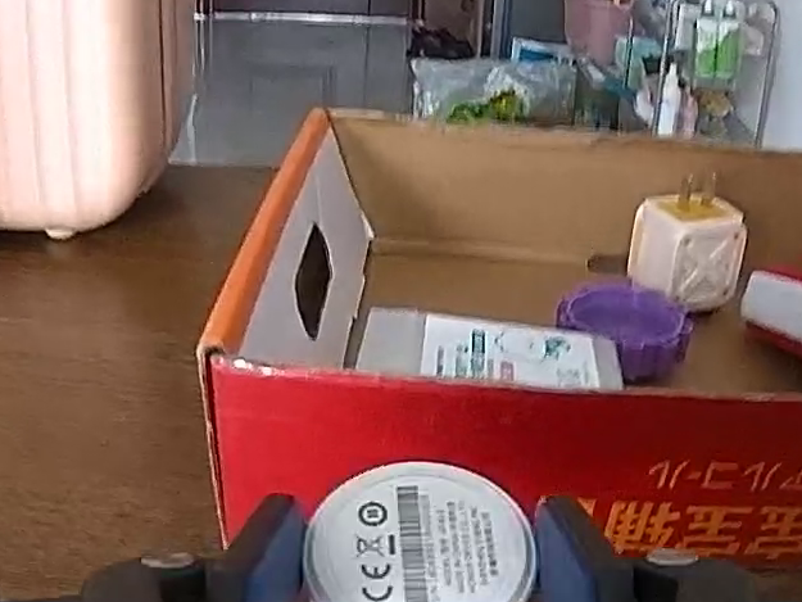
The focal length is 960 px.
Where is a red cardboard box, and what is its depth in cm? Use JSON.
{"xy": [558, 469], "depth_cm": 25.3}
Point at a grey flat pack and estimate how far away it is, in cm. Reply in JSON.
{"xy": [494, 349], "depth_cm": 30.9}
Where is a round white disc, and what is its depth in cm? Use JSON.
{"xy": [420, 565], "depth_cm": 13.4}
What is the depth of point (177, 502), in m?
0.302
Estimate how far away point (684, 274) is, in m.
0.408
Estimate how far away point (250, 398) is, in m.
0.246
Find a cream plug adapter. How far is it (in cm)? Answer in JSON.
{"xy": [689, 231], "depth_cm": 40.0}
